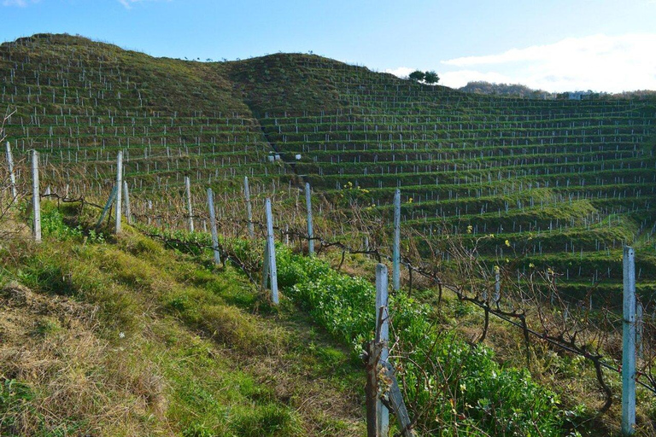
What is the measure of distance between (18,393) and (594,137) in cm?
4530

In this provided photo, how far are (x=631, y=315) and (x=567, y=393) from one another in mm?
1109

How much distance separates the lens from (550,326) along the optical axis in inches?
224

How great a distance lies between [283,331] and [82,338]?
2.30 meters

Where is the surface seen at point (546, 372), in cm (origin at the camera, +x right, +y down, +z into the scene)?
(229, 162, 455)

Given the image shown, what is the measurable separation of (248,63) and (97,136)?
30.0 metres

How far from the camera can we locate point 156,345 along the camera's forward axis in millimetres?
4488

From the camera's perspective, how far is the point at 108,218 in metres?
7.64

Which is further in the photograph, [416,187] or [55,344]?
[416,187]

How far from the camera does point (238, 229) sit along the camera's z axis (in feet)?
32.2

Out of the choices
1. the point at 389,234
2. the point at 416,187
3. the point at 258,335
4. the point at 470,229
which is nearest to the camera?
the point at 258,335

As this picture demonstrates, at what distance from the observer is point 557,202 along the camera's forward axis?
99.9 feet

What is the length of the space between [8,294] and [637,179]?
40204 millimetres

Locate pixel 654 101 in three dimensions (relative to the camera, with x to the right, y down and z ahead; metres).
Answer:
(33.92, -12.19, 45.06)

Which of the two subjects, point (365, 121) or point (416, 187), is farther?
point (365, 121)

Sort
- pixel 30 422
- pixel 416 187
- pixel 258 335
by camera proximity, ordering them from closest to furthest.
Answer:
pixel 30 422 → pixel 258 335 → pixel 416 187

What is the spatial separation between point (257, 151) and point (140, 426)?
33.0 metres

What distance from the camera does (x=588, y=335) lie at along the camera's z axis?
5273 millimetres

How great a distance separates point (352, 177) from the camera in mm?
32281

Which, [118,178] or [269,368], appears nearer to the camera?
[269,368]

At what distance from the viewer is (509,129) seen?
41.5m

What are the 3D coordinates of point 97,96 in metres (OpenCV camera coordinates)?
(-20.19, -10.67, 38.06)

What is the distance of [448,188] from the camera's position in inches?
1236
